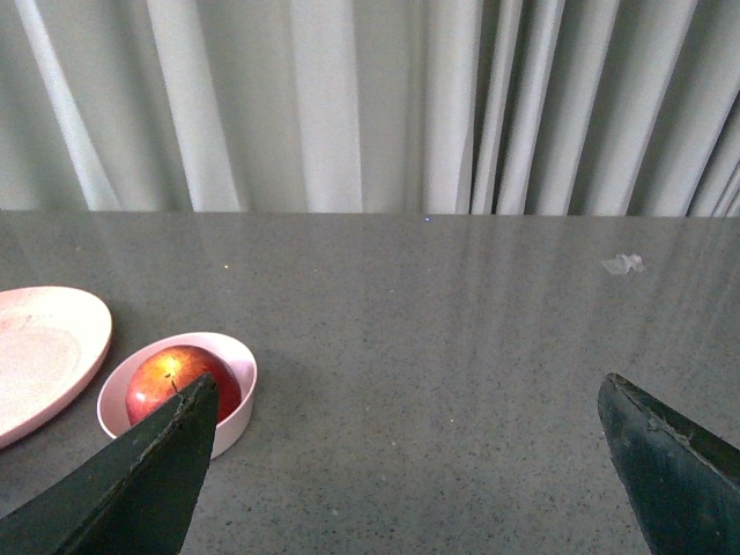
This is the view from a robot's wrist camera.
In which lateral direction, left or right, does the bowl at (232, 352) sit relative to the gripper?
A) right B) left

B

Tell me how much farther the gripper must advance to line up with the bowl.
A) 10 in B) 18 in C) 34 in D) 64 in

A

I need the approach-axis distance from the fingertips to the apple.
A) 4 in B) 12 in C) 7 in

C

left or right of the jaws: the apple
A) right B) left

B

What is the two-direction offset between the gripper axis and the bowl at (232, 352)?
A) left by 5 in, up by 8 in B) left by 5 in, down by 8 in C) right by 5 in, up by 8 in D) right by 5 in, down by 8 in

B

